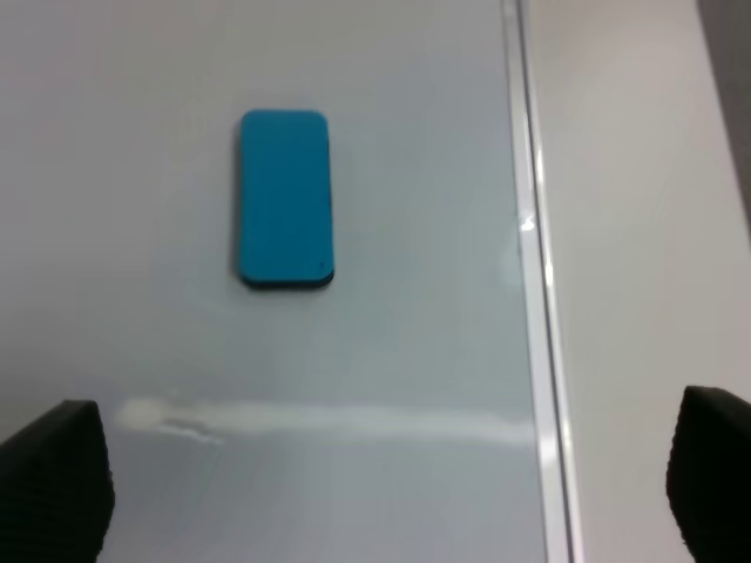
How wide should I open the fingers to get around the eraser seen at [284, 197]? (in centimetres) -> roughly 5.2 centimetres
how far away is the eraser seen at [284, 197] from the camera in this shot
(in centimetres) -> roughly 40.4 centimetres
